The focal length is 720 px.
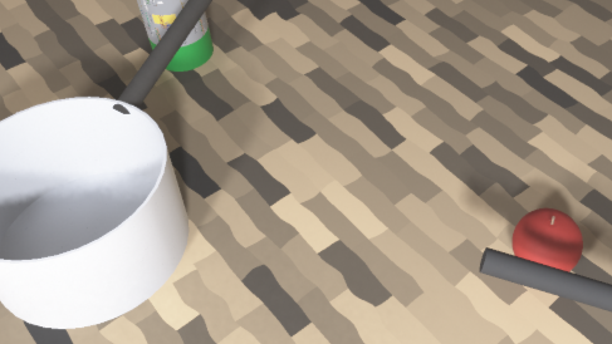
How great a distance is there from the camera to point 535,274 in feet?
1.898

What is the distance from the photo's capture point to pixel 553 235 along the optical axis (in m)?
0.664

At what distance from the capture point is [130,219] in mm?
661

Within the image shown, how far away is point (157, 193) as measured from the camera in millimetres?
686

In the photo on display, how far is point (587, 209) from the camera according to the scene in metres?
0.754

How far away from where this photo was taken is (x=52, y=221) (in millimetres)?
814

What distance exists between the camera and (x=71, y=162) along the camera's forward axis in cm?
83.1

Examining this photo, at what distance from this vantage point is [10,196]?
80.5 centimetres

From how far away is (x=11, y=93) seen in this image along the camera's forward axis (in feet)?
3.154
